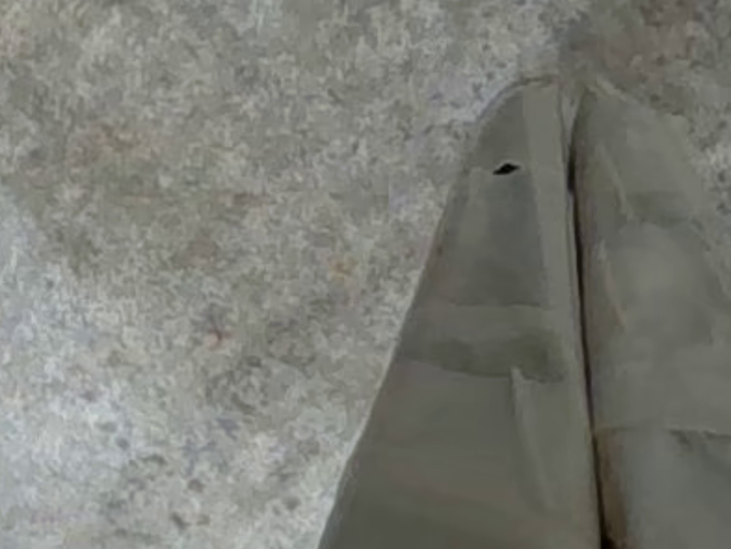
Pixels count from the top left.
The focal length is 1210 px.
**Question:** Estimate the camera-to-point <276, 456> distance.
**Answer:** 53.4 cm.

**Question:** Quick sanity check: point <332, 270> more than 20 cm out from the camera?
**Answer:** Yes.

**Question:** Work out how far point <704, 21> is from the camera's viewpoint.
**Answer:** 45.0 cm.

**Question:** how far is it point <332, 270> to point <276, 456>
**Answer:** 9.0 cm.

